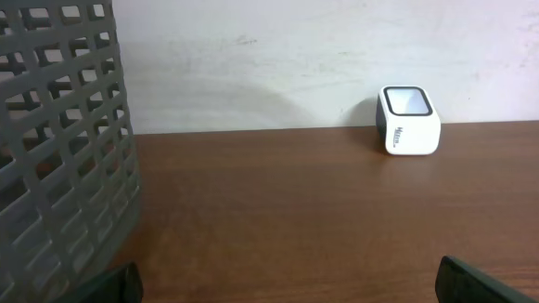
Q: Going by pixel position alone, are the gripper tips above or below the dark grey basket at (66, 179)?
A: below
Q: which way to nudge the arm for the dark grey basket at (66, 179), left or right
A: left
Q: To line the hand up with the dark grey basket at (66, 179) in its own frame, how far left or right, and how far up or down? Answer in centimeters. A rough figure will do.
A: left 17 cm / down 4 cm
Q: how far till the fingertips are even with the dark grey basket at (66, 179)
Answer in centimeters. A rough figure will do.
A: 13 cm
